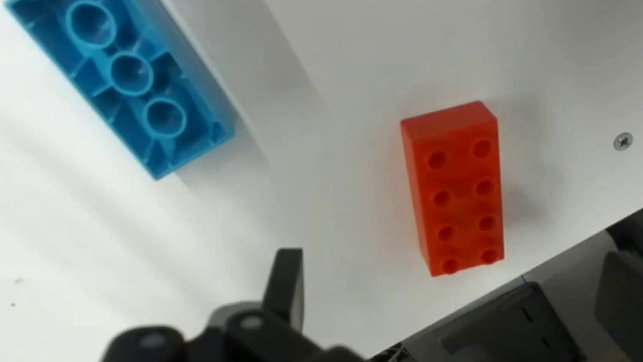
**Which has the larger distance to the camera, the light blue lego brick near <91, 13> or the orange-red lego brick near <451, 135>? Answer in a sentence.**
As for the light blue lego brick near <91, 13> and the orange-red lego brick near <451, 135>, the farther away is the orange-red lego brick.

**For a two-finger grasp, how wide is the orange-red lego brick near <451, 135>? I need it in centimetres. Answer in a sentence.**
A gripper closing on the orange-red lego brick near <451, 135> needs an opening of about 3 centimetres.

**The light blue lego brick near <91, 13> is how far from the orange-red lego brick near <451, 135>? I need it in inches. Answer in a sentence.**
Measured in 3D, the distance from the orange-red lego brick near <451, 135> to the light blue lego brick near <91, 13> is 5 inches.

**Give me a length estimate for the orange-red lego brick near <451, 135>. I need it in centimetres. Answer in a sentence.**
Lengthwise, the orange-red lego brick near <451, 135> comes in at around 6 centimetres.

